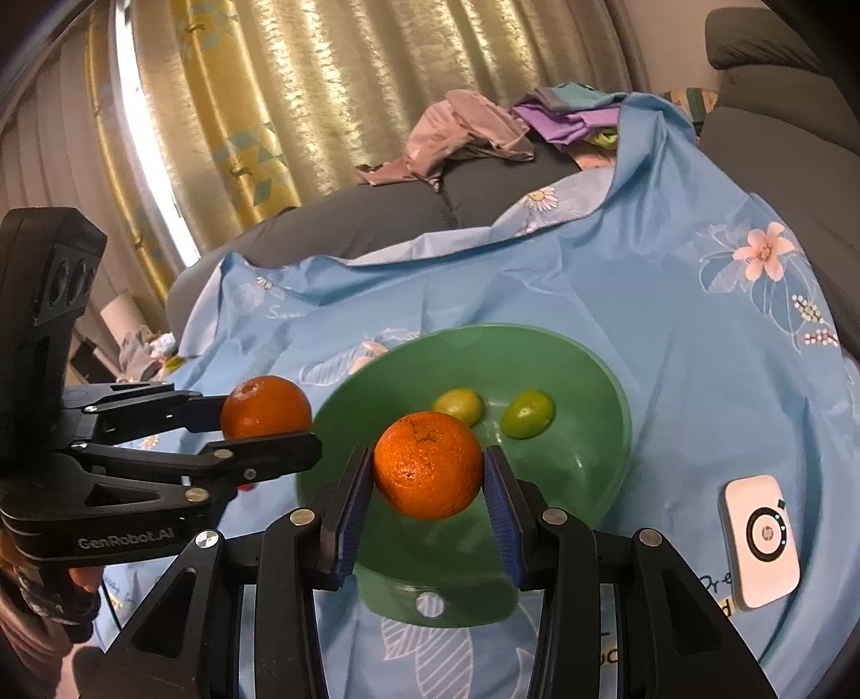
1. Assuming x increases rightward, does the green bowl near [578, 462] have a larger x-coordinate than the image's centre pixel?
Yes.
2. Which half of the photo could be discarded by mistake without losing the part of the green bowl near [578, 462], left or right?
Left.
